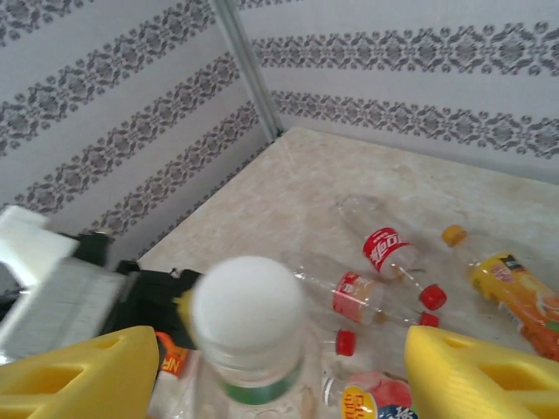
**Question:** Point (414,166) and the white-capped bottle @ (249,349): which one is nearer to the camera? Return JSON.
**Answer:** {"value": "white-capped bottle @ (249,349)"}

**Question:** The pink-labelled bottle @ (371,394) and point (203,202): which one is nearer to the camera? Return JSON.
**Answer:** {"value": "pink-labelled bottle @ (371,394)"}

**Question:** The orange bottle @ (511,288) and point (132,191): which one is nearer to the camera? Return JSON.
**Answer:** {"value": "orange bottle @ (511,288)"}

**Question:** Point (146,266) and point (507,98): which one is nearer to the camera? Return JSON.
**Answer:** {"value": "point (507,98)"}

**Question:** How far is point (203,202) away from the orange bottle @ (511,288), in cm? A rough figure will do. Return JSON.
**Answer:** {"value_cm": 71}

